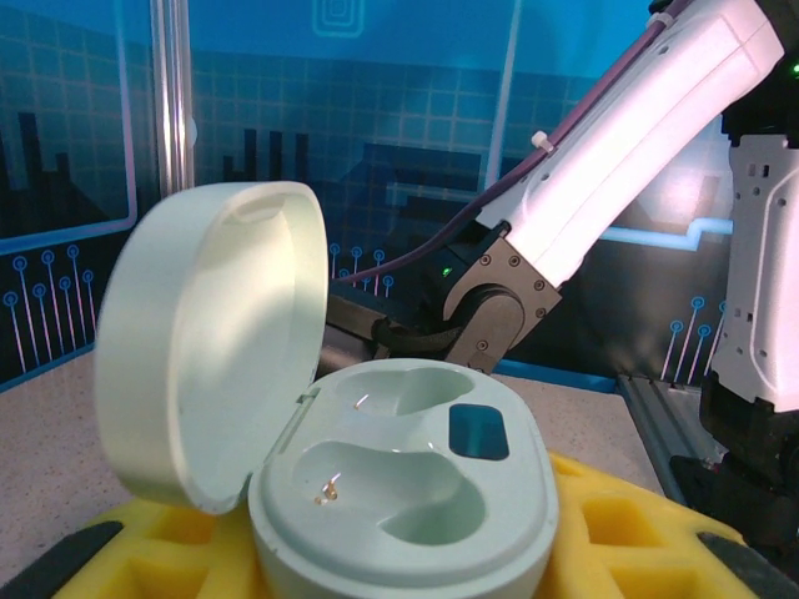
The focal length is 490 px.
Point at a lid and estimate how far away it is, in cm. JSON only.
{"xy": [209, 336], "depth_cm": 8.4}
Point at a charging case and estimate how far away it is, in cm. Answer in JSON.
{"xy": [390, 477], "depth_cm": 7.4}
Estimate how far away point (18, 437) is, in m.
0.463
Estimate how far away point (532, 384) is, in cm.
66.8
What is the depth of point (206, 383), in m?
0.081
